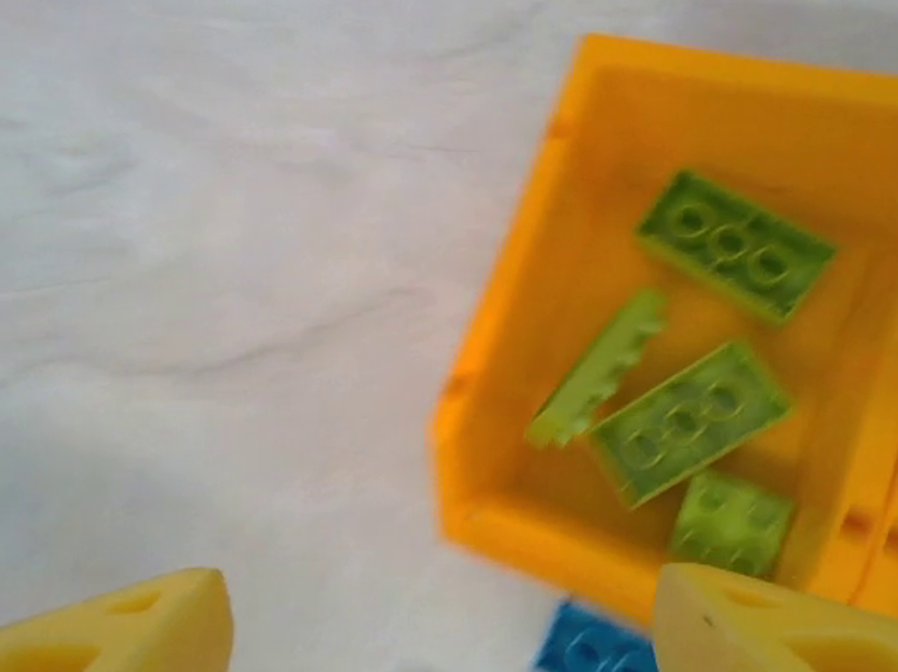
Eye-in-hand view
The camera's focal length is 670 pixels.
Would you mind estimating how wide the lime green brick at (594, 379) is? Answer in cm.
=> ~1.7 cm
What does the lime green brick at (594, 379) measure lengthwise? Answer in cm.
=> ~7.3 cm
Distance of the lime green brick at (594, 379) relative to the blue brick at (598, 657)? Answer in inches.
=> ~3.9 in
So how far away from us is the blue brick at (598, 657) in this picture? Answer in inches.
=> ~9.2 in
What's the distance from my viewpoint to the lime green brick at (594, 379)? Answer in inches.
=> ~9.7 in
